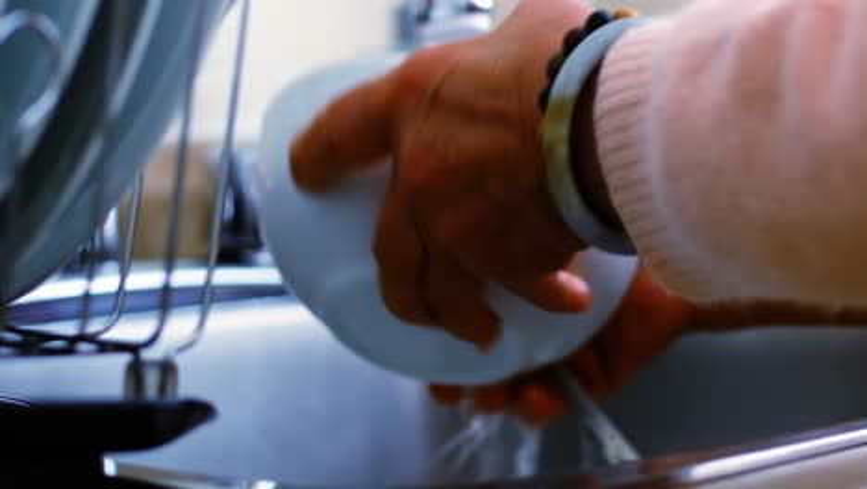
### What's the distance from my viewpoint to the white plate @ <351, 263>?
~65.9 cm

